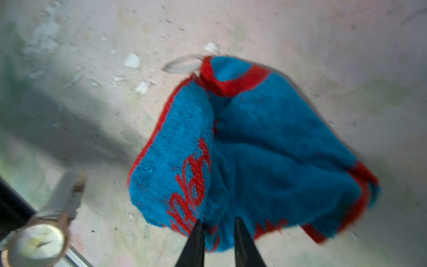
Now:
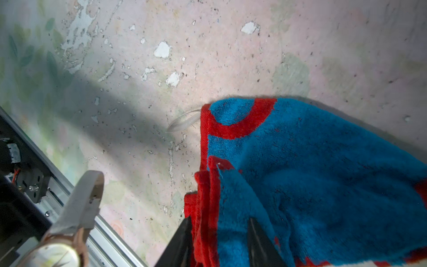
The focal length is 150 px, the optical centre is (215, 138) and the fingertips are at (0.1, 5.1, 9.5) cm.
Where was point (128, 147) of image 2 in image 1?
[93, 154]
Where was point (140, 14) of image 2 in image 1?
[111, 26]
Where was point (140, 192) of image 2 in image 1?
[104, 201]
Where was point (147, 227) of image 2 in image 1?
[110, 239]
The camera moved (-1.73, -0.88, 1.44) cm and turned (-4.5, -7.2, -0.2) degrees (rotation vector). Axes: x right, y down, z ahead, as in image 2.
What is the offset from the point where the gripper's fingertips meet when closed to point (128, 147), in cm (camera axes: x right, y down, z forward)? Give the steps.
Same point in image 1: (93, 154)
Lens distortion: small
Without the rotation = (93, 154) rotated by (4.5, 7.2, 0.2) degrees = (122, 141)
Shift in x = 122 - 128 = -6 px, too small to triangulate
Depth ~ 20.7 cm
Right of the camera = (x - centre x) * depth / focal length = (128 - 215) * 20.7 / 150 = -12.0 cm
Down from the camera = (y - centre y) * depth / focal length = (147 - 138) * 20.7 / 150 = 1.2 cm
Offset = (right, down, depth) - fingertips = (-12.0, 1.2, 20.7) - (0.1, 5.1, 9.5) = (-12.1, -3.9, 11.2) cm
If I closed now, would that point be between the fingertips? no
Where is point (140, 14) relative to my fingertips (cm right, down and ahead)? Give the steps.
Same point in image 1: (111, 26)
Lens distortion: small
Without the rotation = (111, 26) rotated by (4.5, 7.2, 0.2) degrees = (132, 16)
Shift in x = 132 - 140 = -8 px, too small to triangulate
Depth ~ 18.5 cm
Right of the camera ~ -9.3 cm
Down from the camera ~ -14.3 cm
Offset = (right, down, depth) - fingertips = (-9.3, -14.3, 18.5) - (0.1, 5.1, 9.5) = (-9.4, -19.4, 9.0) cm
If I closed now, would that point be between the fingertips? no
